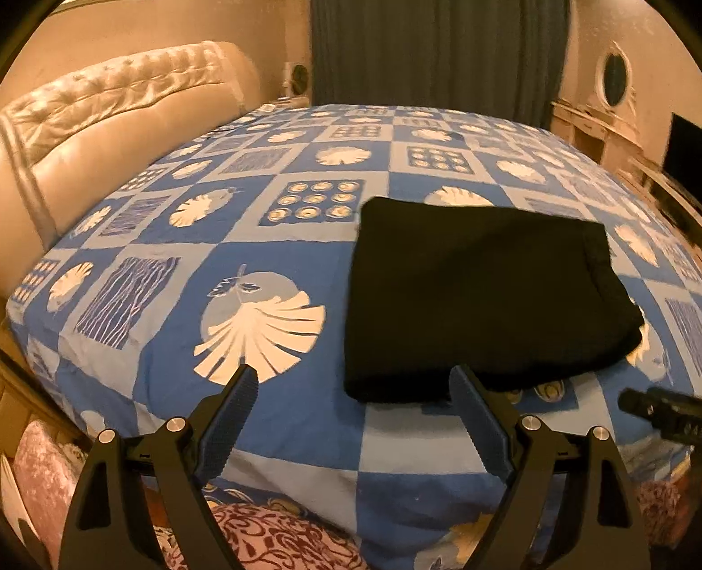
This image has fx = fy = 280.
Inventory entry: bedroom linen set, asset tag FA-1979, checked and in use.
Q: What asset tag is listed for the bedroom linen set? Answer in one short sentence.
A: The asset tag is FA-1979.
Q: Give me the depth of the surface at (x=155, y=115). Give it in cm.
A: 76.3 centimeters
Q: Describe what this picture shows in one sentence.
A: A folded black cloth lies on a bed with a blue patterned cover in a bedroom, with dark gripper fingers reaching in from the bottom of the view.
Q: How far does the spot at pixel (x=482, y=298) lie from the point of view of this shot? Give it in cm.
A: 21.0 centimeters
Q: Is the blue patterned bed sheet at pixel (x=271, y=258) more distant from the camera than 50 centimeters? Return a boolean.
A: False
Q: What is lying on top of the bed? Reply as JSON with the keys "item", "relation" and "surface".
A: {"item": "folded black cloth", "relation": "on", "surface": "bed"}
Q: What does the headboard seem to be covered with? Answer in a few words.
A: Leather or imitation leather
